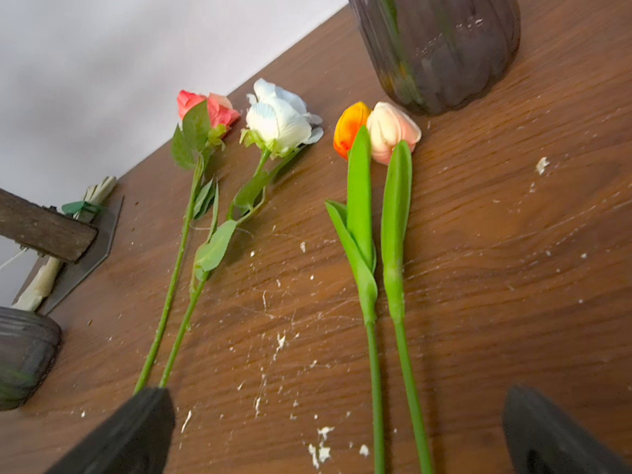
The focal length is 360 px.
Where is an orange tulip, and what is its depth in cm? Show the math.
Location: (343, 131)
Edge pixels: (336, 151), (362, 102)
Size in pixels = sqrt((362 - 336)^2 + (151 - 102)^2) = 55 px
True size: about 4.4 cm
Distance = focal length * true size / size in pixels = 360 * 4.4 / 55 = 28.8 cm
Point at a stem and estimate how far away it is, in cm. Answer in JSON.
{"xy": [199, 164], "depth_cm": 44.3}
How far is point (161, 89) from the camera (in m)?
0.61
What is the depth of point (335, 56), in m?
0.42
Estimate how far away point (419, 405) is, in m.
0.17
